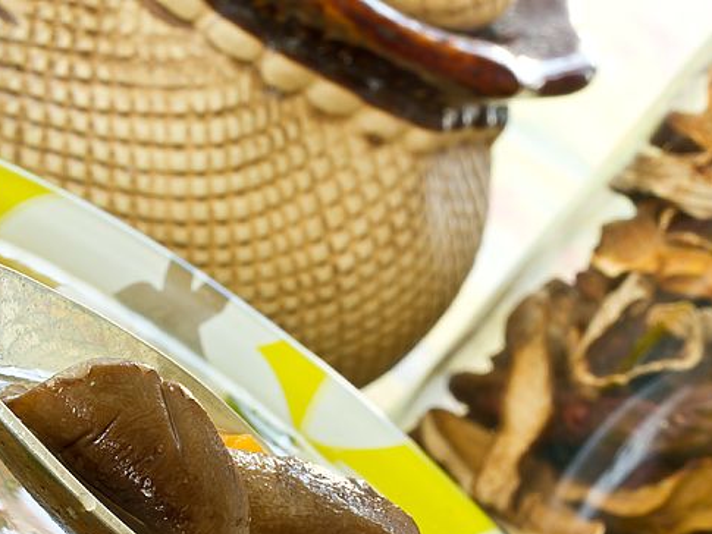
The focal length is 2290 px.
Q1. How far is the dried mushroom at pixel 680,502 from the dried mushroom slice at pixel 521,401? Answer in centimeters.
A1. approximately 3.0 centimeters

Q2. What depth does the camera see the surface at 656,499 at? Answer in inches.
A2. approximately 13.0 inches

